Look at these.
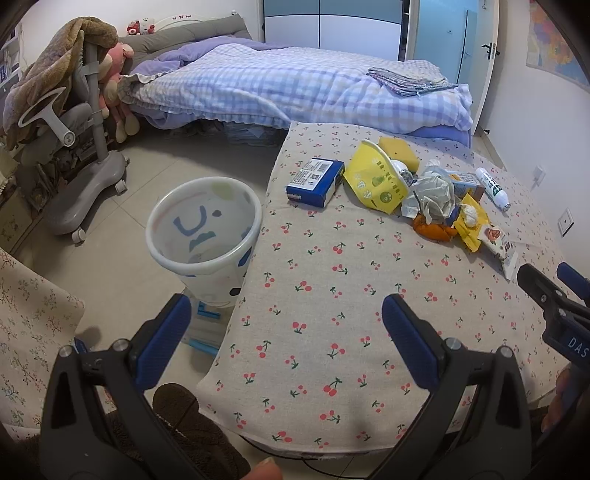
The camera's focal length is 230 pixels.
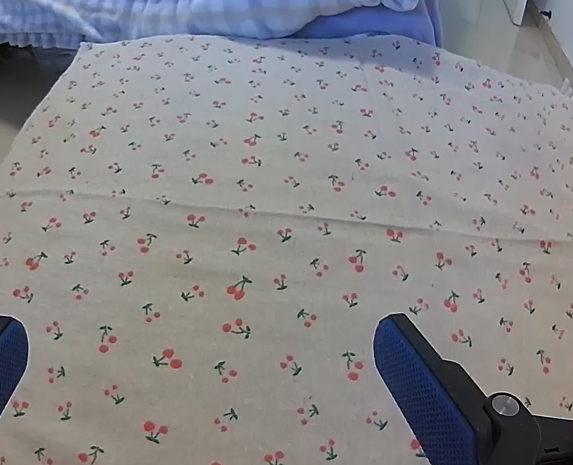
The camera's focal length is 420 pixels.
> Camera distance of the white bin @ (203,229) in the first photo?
~45.2 centimetres
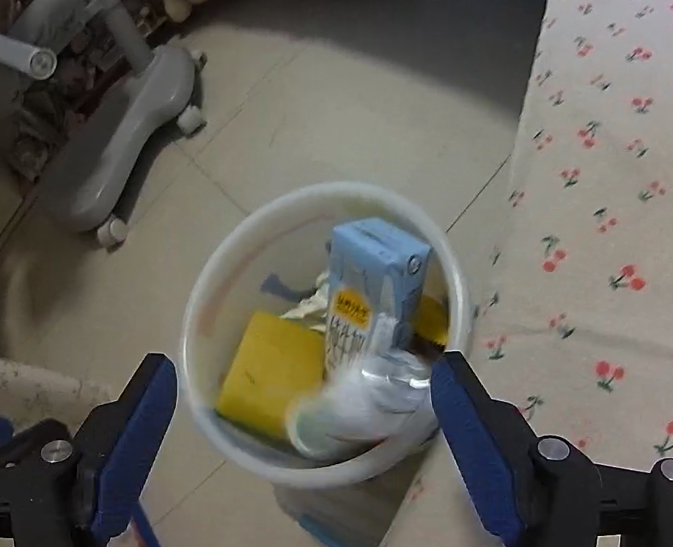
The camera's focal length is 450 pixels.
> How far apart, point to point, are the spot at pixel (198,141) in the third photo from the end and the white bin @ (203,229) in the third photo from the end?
~89.8 centimetres
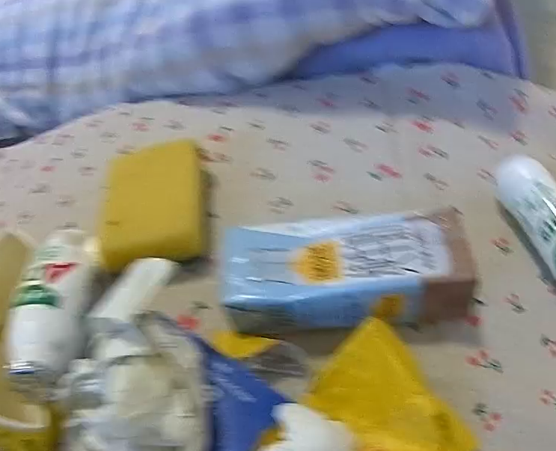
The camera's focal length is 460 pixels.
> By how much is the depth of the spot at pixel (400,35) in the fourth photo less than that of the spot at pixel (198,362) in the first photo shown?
11.0 centimetres
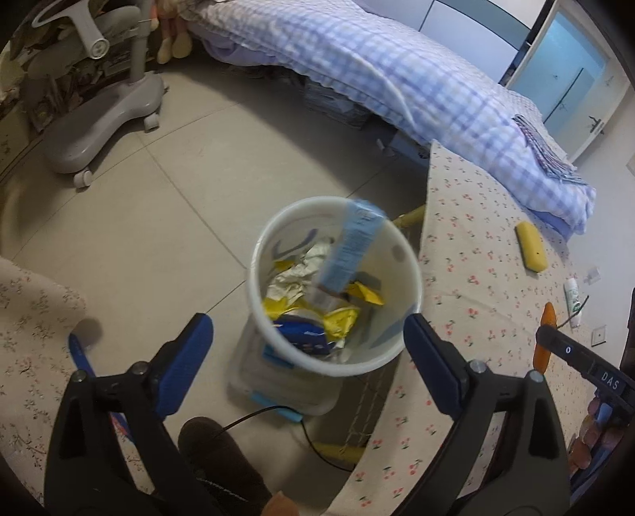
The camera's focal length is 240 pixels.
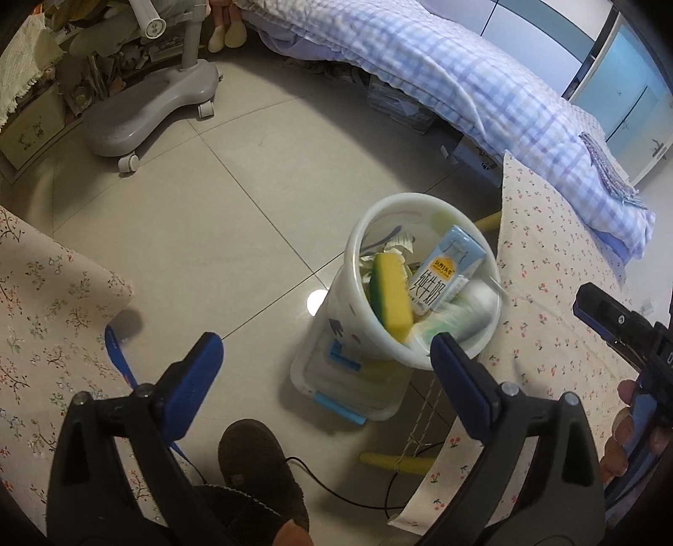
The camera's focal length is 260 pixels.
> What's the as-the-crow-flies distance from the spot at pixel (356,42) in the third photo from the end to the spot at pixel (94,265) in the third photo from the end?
~25.5 centimetres
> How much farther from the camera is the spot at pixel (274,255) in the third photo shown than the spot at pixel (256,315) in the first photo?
11.1 centimetres
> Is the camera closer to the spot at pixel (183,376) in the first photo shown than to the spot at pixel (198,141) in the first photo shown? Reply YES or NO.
YES
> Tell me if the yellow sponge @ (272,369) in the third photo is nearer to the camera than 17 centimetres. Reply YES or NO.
NO
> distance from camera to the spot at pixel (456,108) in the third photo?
~67.1 centimetres
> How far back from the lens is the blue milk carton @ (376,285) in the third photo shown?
~24.5 centimetres
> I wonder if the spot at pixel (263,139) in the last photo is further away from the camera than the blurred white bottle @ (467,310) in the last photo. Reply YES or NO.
YES
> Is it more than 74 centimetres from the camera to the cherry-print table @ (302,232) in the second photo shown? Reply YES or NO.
NO
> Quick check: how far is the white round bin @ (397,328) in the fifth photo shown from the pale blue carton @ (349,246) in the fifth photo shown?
~10.4 centimetres
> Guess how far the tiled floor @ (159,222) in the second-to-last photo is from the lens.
~52.9 centimetres
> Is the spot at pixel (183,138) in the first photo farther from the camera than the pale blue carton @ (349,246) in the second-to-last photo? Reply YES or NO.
YES
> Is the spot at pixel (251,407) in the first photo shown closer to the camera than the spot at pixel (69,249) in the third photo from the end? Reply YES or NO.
YES
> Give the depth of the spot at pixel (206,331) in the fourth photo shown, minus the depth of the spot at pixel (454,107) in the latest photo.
-24.1 centimetres
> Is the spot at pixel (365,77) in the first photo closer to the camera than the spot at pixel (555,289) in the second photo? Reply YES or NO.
NO
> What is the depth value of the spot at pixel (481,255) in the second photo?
~30.8 centimetres
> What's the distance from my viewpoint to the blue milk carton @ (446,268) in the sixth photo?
~26.2 centimetres
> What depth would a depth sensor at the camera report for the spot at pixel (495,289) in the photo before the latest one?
~25.4 centimetres
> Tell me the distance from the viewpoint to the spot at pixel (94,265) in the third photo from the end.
~24.5 centimetres
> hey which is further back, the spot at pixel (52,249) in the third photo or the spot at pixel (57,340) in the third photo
the spot at pixel (52,249) in the third photo
